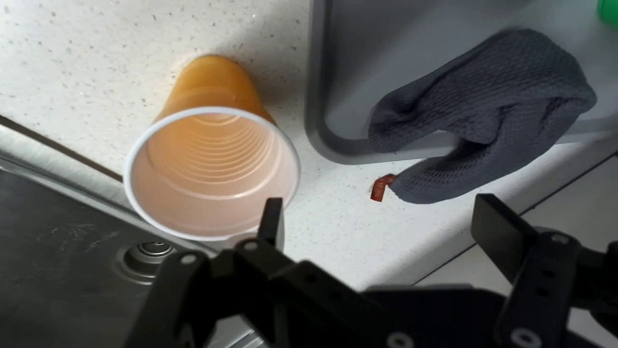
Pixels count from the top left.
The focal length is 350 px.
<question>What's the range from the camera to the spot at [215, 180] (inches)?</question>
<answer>9.7 inches.</answer>
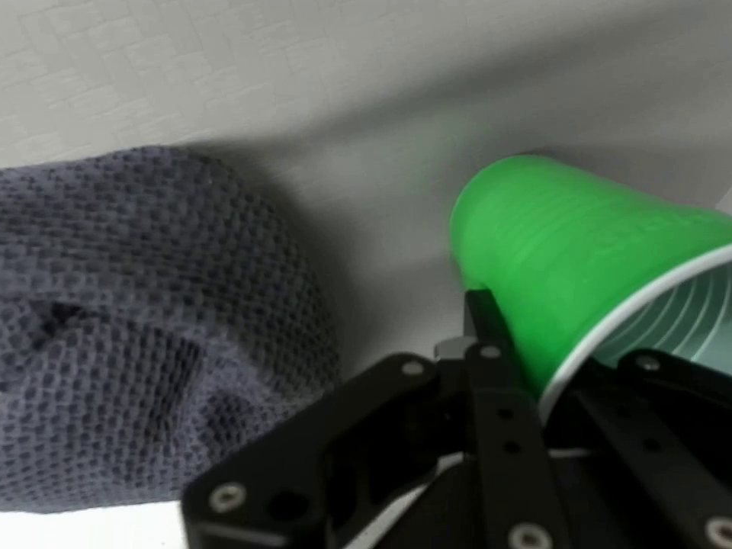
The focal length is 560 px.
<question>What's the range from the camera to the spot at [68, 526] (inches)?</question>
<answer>11.7 inches.</answer>
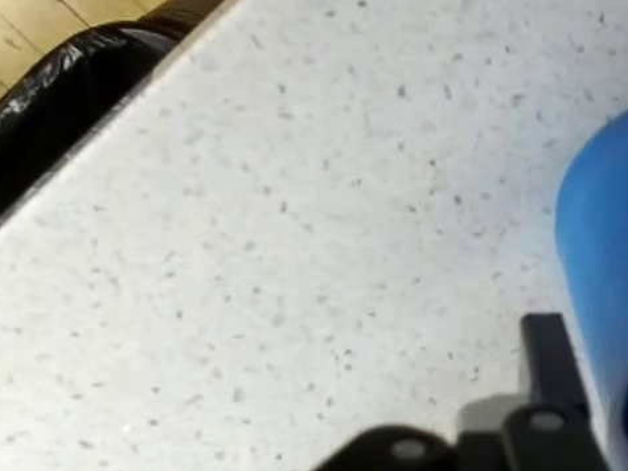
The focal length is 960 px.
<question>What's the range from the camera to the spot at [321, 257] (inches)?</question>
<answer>9.8 inches.</answer>
